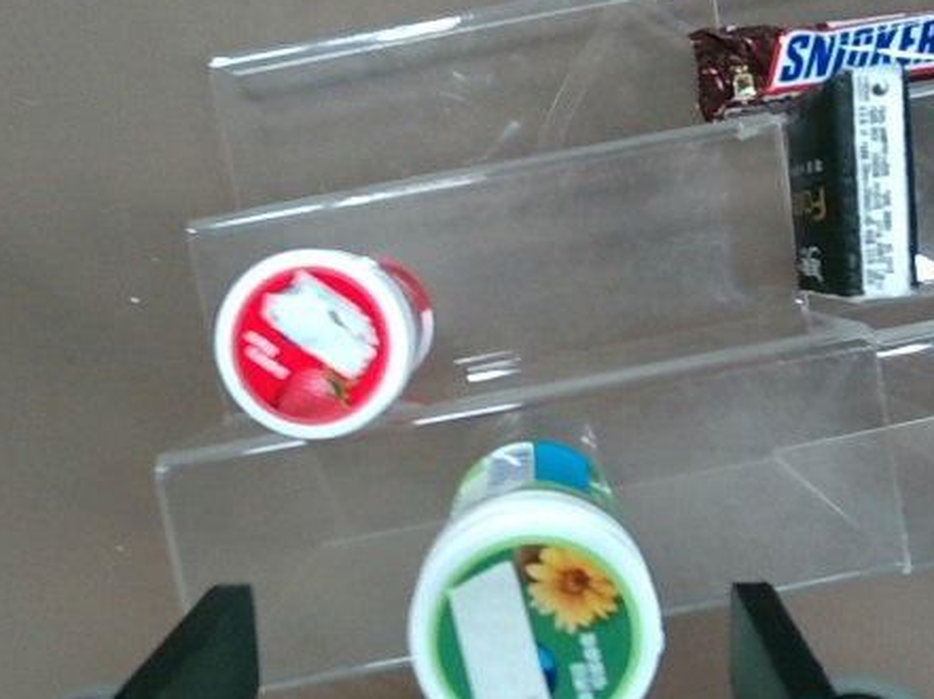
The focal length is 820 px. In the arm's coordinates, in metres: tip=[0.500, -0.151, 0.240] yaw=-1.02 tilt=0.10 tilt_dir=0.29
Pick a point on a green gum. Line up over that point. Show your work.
Green gum: pixel (539, 608)
Spot straight below the gripper: (499, 564)
Error right in the image ≈ 0.008 m
Error up in the image ≈ -0.010 m
Image right, in the arm's axes = (cos(yaw), sin(yaw)) = (cos(-1.02), sin(-1.02)) = (0.523, -0.852)
Image up, in the arm's axes = (-sin(yaw), cos(yaw)) = (0.852, 0.523)
Move = error right * image right + error up * image up = 0.008 * (0.523, -0.852) + (-0.010) * (0.852, 0.523) = (-0.004, -0.012) m
Target = tip + move = (0.500, -0.151) + (-0.004, -0.012) = (0.496, -0.163) m
Distance to move = sqrt((-0.004)^2 + (-0.012)^2) = 0.013 m
Lined up already (within 0.02 m)? 0.013 < 0.02, so yes
